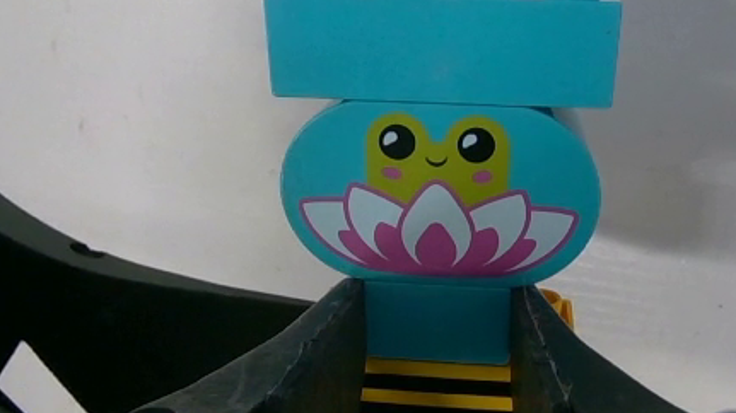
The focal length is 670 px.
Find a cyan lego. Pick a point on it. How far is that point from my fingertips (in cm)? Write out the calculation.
Where the fingertips would meet: at (439, 297), depth ≈ 14.9 cm
Cyan lego: at (408, 38), depth ≈ 12.0 cm
Forward = object depth - fingertip depth = 12.0 - 14.9 = -2.9 cm
Right of the fingertips ≈ -0.4 cm
Down from the fingertips ≈ -5.0 cm
Distance = √(forward² + right² + down²) = √((-2.9)² + (-0.4)² + (-5.0)²) = 5.8 cm
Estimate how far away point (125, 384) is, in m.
0.19
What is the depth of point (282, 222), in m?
0.30
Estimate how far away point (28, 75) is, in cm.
33.7
